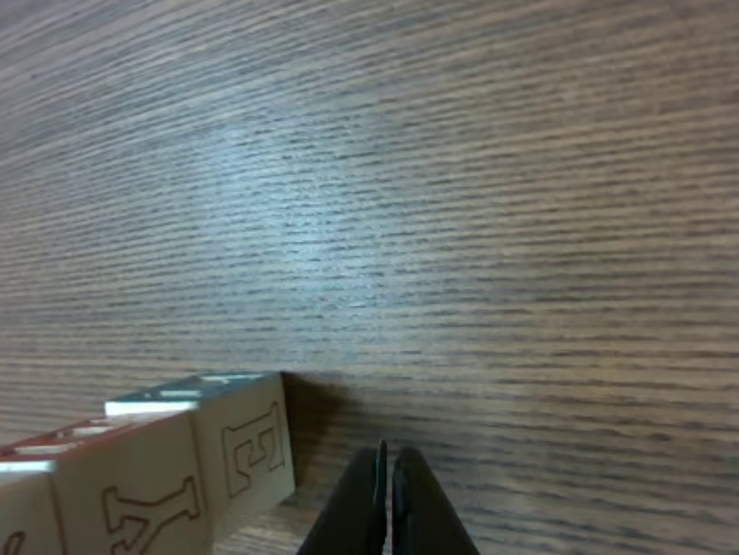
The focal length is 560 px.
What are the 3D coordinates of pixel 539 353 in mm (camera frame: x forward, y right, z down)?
(116, 35, 16)

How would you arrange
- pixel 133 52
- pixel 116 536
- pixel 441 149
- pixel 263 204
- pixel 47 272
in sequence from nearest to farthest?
pixel 116 536
pixel 441 149
pixel 263 204
pixel 133 52
pixel 47 272

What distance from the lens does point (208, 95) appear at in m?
0.155

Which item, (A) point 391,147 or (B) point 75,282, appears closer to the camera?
(A) point 391,147

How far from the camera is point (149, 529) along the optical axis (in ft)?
0.332

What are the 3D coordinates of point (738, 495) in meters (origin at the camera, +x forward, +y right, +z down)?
(0.100, 0.068, 0.040)

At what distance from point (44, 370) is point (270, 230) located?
10.5cm

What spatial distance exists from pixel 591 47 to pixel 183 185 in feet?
0.365

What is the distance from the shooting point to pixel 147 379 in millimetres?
169

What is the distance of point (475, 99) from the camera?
0.393ft

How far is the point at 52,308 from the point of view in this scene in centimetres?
18.9

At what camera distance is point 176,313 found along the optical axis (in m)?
0.163

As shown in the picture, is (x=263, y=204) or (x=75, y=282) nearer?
(x=263, y=204)

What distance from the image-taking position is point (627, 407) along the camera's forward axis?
0.355 ft

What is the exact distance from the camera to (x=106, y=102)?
174mm

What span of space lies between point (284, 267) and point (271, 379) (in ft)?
0.093

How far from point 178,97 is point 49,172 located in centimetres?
6.1

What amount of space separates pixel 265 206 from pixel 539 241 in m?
0.071

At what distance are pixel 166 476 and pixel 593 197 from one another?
0.098m

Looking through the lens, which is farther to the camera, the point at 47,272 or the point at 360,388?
the point at 47,272

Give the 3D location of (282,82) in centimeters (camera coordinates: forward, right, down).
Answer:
(14.3, -2.2, -5.0)

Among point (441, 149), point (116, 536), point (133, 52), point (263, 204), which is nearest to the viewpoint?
point (116, 536)

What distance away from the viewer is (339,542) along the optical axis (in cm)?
6.3
